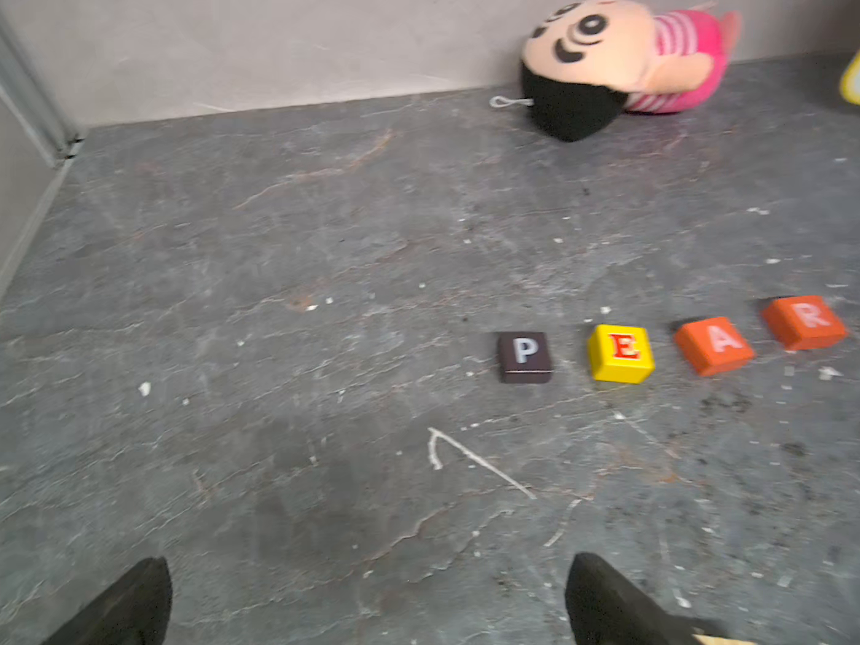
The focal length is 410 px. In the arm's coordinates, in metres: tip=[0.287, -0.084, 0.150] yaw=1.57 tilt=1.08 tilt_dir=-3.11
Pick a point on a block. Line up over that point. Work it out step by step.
Block: at (801, 320)
Going straight down, the gripper lands at: (388, 624)
Offset right in the image ~ 0.272 m
Offset up in the image ~ 0.151 m
Image right, in the arm's axes = (cos(yaw), sin(yaw)) = (cos(1.57), sin(1.57)) = (0.001, 1.000)
Image up, in the arm's axes = (-sin(yaw), cos(yaw)) = (-1.000, 0.001)
Move = offset right * image right + offset up * image up = 0.272 * (0.001, 1.000) + 0.151 * (-1.000, 0.001) = (-0.151, 0.272) m
Goal = tip + move = (0.287, -0.084) + (-0.151, 0.272) = (0.136, 0.188) m
Distance to move = sqrt((-0.151)**2 + 0.272**2) = 0.311 m
Lined up to begin with (within 0.02 m)? 0.311 >= 0.02, so no
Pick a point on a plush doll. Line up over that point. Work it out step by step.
Plush doll: at (609, 59)
Going straight down, the gripper lands at: (388, 624)
Offset right in the image ~ 0.192 m
Offset up in the image ~ 0.353 m
Image right, in the arm's axes = (cos(yaw), sin(yaw)) = (cos(1.57), sin(1.57)) = (0.001, 1.000)
Image up, in the arm's axes = (-sin(yaw), cos(yaw)) = (-1.000, 0.001)
Move = offset right * image right + offset up * image up = 0.192 * (0.001, 1.000) + 0.353 * (-1.000, 0.001) = (-0.353, 0.192) m
Goal = tip + move = (0.287, -0.084) + (-0.353, 0.192) = (-0.066, 0.108) m
Distance to move = sqrt((-0.353)**2 + 0.192**2) = 0.402 m
Lined up to begin with (within 0.02 m)? 0.402 >= 0.02, so no
